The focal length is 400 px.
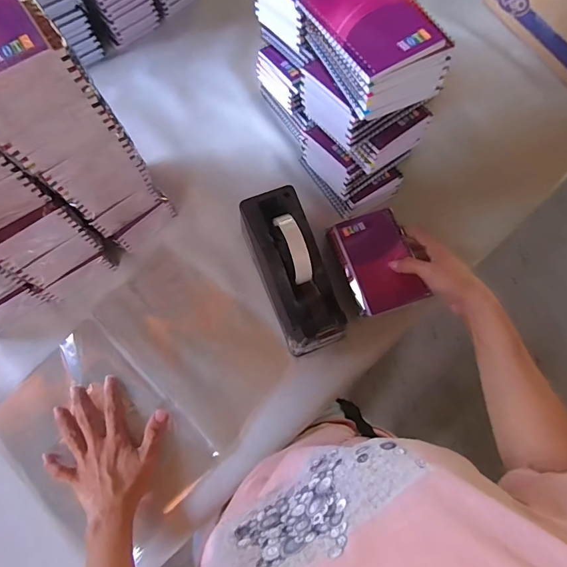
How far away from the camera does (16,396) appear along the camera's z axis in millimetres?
496

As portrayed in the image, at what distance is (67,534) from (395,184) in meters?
0.610

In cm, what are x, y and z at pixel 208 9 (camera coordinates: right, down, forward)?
(-14.8, -53.8, 73.2)

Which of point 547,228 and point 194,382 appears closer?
point 194,382

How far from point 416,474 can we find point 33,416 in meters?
0.465

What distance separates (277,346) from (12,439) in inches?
13.48

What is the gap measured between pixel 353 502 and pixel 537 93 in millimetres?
721

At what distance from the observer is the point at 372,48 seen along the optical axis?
34.6cm

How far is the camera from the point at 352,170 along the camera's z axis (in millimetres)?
508

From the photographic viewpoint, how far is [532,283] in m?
1.398

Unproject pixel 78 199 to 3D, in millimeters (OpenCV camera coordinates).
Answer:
(-227, -94, 422)

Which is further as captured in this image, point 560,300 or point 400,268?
point 560,300

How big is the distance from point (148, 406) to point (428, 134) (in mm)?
651

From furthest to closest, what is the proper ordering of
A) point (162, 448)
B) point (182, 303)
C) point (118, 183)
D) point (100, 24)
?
1. point (100, 24)
2. point (182, 303)
3. point (162, 448)
4. point (118, 183)

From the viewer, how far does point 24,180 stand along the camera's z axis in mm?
370

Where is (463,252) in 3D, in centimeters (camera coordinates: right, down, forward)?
(31.6, -5.7, 71.8)

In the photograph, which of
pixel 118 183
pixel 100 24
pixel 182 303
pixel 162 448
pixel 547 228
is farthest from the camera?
pixel 547 228

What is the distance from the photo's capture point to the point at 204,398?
1.706 ft

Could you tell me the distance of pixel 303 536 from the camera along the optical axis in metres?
0.270

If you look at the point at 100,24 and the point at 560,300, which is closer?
the point at 100,24

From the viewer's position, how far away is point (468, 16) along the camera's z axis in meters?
0.729

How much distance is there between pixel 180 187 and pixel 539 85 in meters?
0.629

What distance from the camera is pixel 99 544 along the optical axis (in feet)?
1.343
